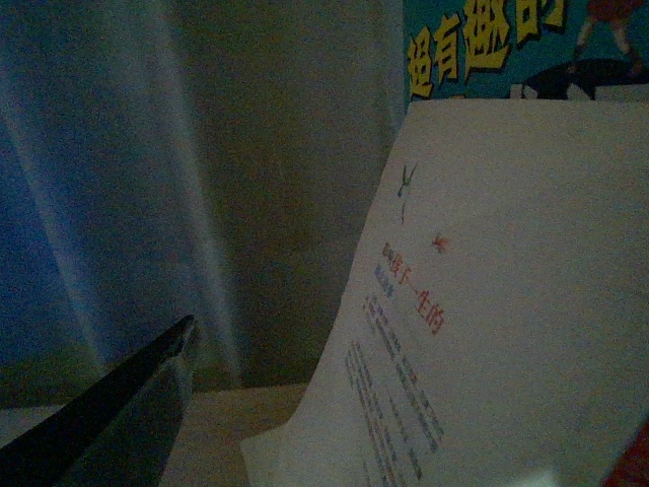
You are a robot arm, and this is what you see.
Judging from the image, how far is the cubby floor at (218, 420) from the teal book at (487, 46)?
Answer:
30.1 cm
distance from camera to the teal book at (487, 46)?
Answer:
11.7 cm
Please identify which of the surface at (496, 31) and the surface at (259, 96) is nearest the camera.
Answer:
the surface at (496, 31)
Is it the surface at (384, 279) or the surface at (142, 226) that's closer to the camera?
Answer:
the surface at (384, 279)
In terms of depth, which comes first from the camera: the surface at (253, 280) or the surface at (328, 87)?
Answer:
the surface at (328, 87)
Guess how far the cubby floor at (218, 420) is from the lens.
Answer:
31.0 cm
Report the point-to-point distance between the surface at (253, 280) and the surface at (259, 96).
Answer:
17.6 cm
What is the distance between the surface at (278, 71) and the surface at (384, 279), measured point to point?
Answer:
26.2 cm
